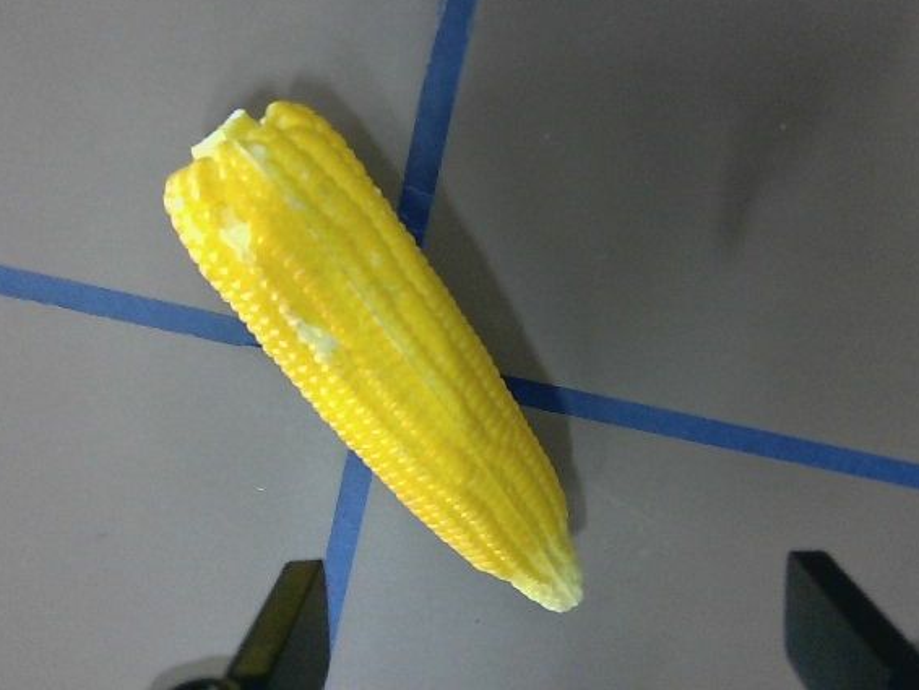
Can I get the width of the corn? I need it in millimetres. 48
